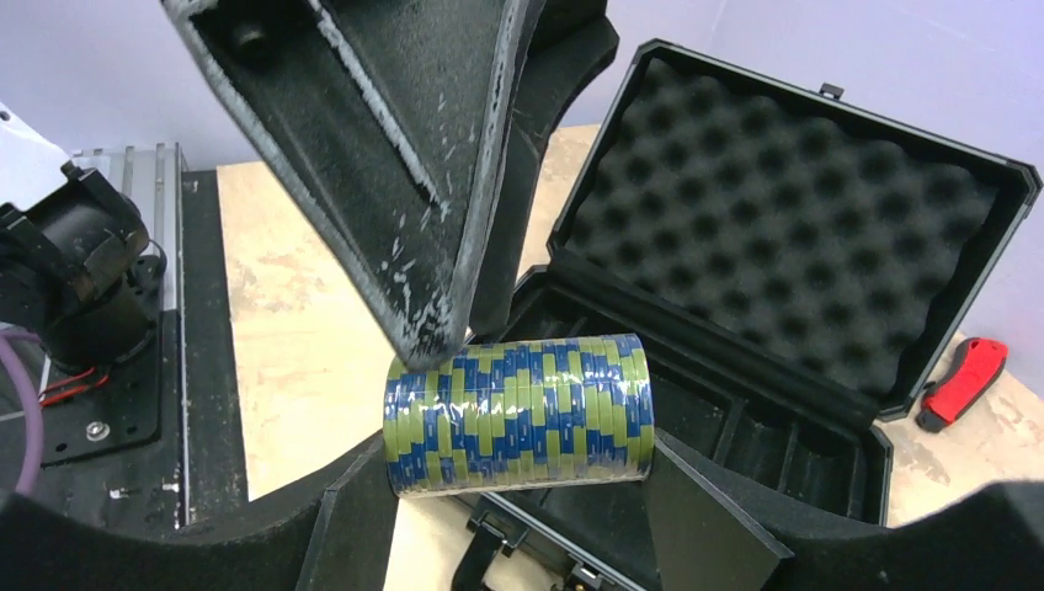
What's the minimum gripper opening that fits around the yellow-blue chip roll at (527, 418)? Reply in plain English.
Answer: It measures about 4 cm.
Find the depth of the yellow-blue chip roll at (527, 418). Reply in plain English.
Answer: 13 cm from the camera.
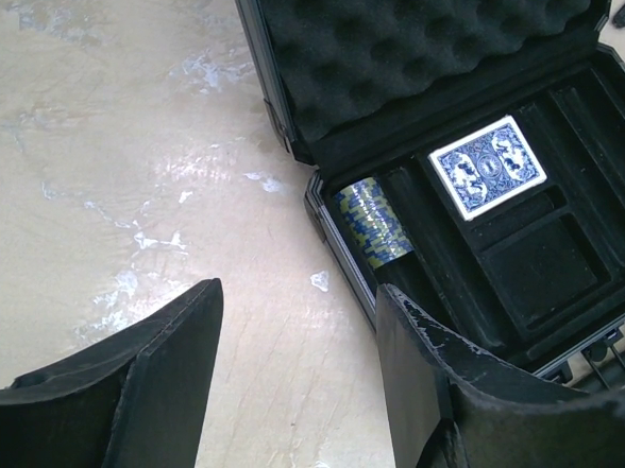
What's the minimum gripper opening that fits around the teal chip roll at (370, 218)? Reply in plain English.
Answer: It measures about 4 cm.
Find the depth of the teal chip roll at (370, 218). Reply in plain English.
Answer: 35 cm from the camera.
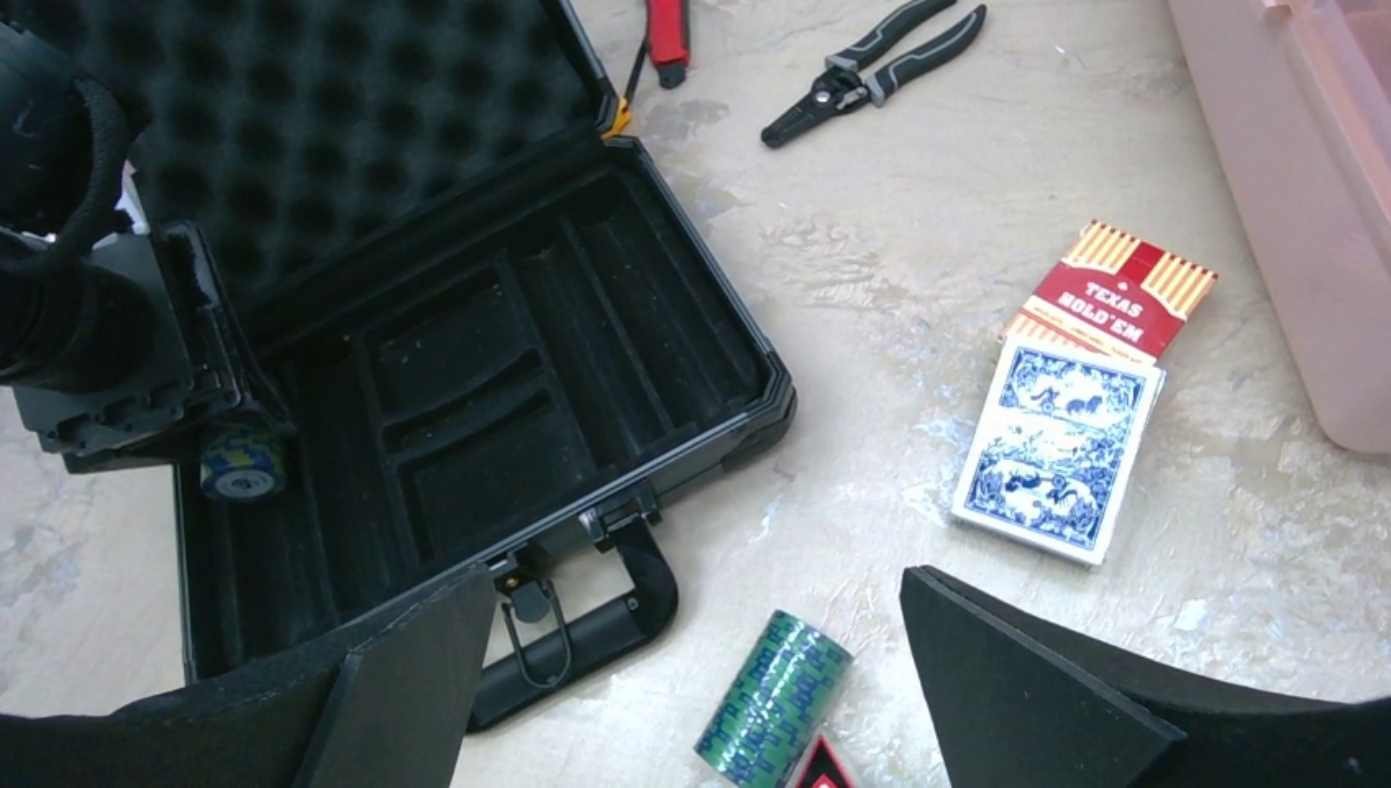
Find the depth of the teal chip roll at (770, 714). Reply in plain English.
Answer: 29 cm from the camera.
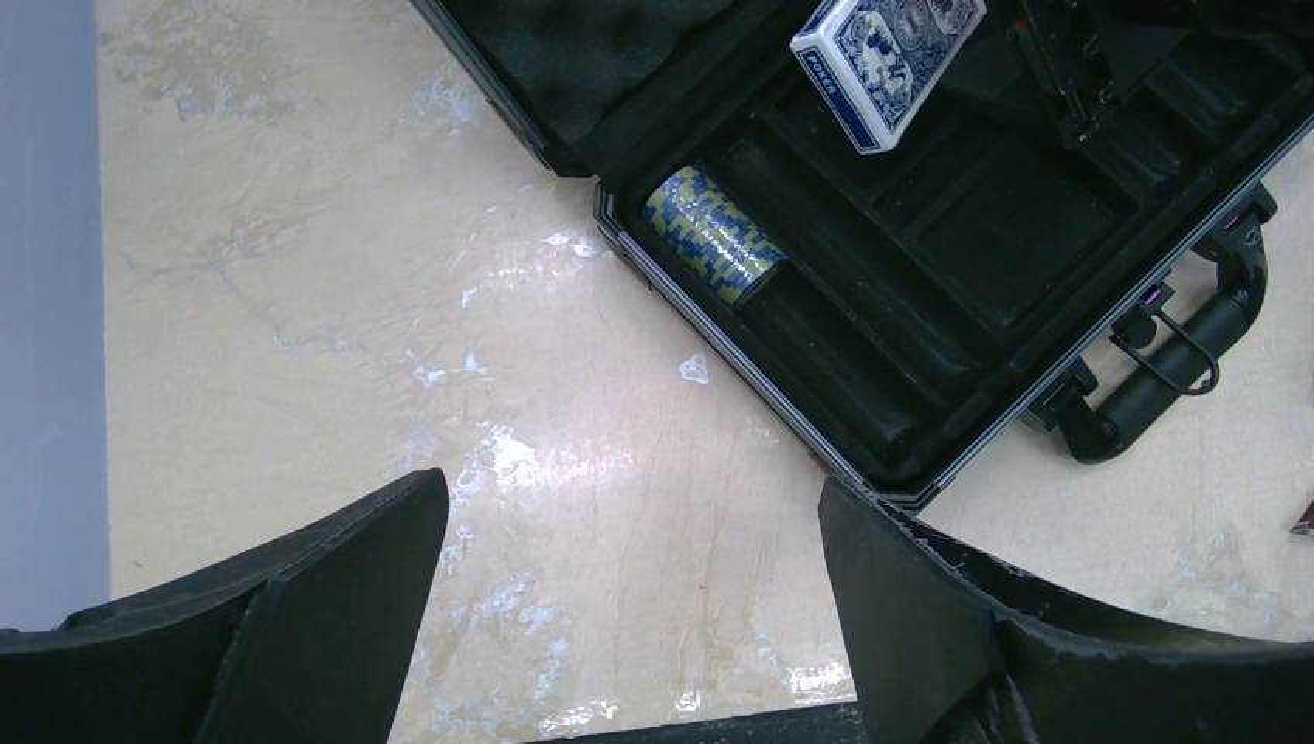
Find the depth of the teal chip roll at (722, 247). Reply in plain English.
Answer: 32 cm from the camera.
